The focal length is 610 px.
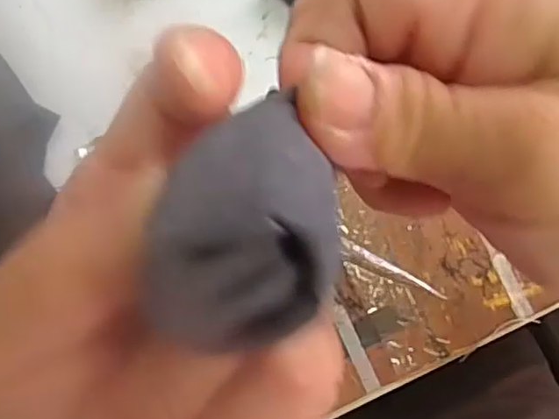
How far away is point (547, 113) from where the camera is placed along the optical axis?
11.6cm

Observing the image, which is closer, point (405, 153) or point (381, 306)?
point (405, 153)

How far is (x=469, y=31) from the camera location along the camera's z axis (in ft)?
0.413

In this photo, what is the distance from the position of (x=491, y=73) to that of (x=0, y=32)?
0.384m

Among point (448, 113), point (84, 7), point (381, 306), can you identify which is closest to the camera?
point (448, 113)

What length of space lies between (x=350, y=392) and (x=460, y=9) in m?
0.277

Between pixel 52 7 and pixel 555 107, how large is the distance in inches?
15.58

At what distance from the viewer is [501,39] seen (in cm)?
12.3

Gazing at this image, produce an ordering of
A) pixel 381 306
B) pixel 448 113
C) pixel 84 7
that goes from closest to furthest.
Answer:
pixel 448 113, pixel 381 306, pixel 84 7

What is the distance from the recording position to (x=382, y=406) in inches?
17.61

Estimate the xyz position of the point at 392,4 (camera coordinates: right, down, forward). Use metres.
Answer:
(0.023, -0.042, 0.129)

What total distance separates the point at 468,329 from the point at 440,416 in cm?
10.0

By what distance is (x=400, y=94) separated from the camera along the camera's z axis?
0.408ft

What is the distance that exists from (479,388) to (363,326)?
0.122 metres

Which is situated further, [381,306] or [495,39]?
[381,306]

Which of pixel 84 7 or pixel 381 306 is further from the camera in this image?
pixel 84 7

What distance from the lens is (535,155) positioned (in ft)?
0.382

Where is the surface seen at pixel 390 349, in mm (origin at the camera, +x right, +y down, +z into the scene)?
(67, 85, 367)

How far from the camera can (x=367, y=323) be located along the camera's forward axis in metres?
0.370

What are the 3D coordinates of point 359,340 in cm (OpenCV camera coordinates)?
(4.8, 8.0, 36.7)

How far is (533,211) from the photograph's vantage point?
120mm

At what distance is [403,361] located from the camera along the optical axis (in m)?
0.365
